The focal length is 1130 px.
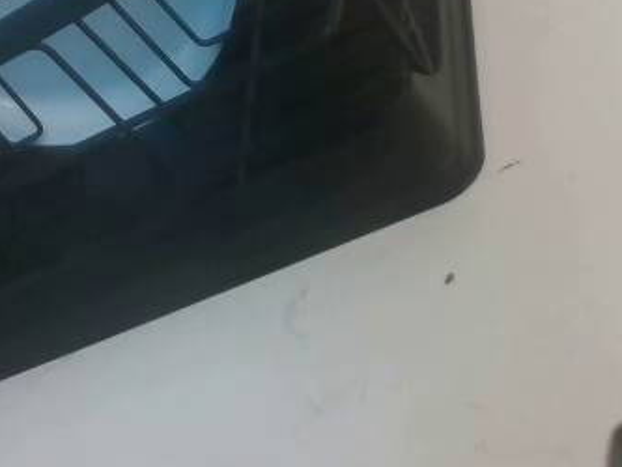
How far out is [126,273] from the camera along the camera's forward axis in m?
0.416

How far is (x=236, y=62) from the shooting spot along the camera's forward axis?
0.463 meters

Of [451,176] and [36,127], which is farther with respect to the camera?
[36,127]

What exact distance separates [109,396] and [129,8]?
0.491 ft

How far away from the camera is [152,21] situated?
44.3cm

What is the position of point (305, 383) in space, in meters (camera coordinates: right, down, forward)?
(-0.002, 0.048, 0.354)

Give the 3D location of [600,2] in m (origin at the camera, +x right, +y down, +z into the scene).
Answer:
(0.100, -0.080, 0.403)

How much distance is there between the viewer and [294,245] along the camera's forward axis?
0.397m

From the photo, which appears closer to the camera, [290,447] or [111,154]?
[290,447]

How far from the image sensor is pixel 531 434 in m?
0.294

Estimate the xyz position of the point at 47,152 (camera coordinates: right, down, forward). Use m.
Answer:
(-0.115, -0.036, 0.491)

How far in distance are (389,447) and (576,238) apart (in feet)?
0.267

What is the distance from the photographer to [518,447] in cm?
29.3

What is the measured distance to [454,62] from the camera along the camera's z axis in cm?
39.9

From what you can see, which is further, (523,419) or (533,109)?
(533,109)

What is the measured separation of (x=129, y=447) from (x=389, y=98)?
0.146m

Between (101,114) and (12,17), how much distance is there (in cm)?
9.8

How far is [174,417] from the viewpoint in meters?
0.378

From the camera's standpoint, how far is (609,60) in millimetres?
378

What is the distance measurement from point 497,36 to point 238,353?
0.150 meters

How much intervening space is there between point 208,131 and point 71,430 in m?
0.123
